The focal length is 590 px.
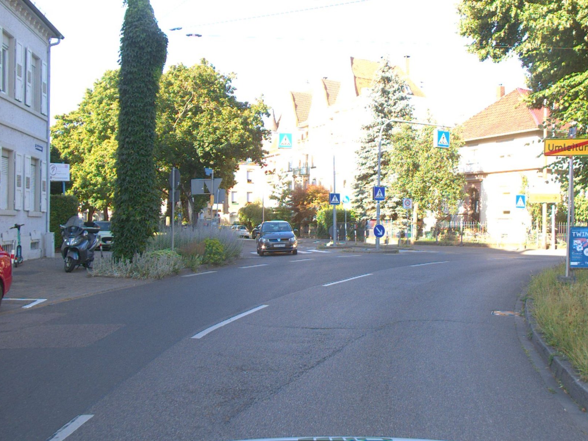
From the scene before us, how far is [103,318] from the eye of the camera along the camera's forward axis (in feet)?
28.8

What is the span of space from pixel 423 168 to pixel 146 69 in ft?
85.9

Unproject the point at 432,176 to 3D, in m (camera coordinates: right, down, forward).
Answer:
(9.00, -2.75, 38.36)

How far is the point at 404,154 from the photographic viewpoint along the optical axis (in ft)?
131

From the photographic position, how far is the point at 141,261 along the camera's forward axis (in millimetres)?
15228

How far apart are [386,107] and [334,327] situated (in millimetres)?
40730

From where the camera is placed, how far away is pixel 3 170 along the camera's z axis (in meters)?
19.4

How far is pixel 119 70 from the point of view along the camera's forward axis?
638 inches

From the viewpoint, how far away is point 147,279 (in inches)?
579

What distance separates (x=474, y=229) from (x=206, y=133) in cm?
1993

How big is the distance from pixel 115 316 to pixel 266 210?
224 ft

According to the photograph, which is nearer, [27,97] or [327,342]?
[327,342]

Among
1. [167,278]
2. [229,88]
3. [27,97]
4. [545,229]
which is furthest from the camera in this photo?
[229,88]

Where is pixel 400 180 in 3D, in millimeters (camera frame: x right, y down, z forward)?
(7198, -2577, 39852)

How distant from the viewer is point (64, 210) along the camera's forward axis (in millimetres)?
27460

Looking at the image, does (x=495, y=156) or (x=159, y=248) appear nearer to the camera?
(x=159, y=248)

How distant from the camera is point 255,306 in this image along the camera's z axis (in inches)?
381

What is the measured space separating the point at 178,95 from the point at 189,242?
77.4 ft

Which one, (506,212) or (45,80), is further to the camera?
(506,212)

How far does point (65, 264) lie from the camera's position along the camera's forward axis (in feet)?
62.9

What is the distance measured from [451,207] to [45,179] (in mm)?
31110

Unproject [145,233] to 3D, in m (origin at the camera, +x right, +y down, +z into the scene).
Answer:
(-3.99, 0.34, 16.10)

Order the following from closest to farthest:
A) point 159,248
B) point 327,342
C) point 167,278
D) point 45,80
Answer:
point 327,342 → point 167,278 → point 159,248 → point 45,80
